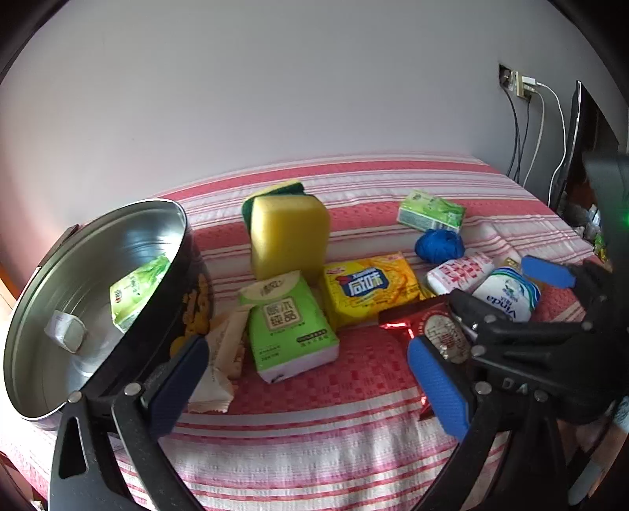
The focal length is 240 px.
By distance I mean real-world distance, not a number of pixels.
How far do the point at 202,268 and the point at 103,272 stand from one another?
0.526 ft

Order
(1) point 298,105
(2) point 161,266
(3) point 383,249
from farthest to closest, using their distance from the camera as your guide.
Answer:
(1) point 298,105
(3) point 383,249
(2) point 161,266

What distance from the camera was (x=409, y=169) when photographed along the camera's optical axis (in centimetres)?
32.1

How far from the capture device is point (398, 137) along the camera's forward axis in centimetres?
36.9

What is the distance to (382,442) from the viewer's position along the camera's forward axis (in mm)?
91

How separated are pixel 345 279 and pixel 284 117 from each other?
1.035 ft

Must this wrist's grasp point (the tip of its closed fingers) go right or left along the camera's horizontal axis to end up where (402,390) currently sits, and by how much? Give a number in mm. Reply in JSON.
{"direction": "right", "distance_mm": 51}

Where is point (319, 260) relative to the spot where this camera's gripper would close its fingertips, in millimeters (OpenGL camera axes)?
(7, 39, -27)

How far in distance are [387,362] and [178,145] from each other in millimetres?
435

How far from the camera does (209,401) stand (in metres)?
0.100

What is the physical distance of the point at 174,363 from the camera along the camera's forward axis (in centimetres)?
7.8

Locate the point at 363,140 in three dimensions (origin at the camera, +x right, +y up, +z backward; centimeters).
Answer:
(9.7, 22.2, -37.4)

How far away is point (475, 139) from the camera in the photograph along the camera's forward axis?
1.161 ft

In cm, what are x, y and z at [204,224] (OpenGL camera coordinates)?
(-12.0, 4.9, -25.9)

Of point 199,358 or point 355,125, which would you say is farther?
point 355,125

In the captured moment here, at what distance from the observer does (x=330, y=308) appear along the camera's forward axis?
0.488ft

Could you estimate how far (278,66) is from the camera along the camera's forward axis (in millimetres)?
272

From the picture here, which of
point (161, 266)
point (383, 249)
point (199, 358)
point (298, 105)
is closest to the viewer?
point (199, 358)

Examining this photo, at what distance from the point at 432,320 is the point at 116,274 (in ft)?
0.954

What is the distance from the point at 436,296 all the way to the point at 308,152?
13.48 inches

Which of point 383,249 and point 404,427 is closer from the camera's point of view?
point 404,427

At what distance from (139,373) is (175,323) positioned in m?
0.035

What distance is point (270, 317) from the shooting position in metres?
0.131

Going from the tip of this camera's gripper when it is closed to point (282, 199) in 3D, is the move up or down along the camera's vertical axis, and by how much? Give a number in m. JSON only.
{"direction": "up", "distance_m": 0.077}

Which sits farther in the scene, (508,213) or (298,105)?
(298,105)

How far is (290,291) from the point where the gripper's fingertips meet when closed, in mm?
26

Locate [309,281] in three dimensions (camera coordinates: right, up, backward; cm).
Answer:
(0.1, -1.0, -16.7)
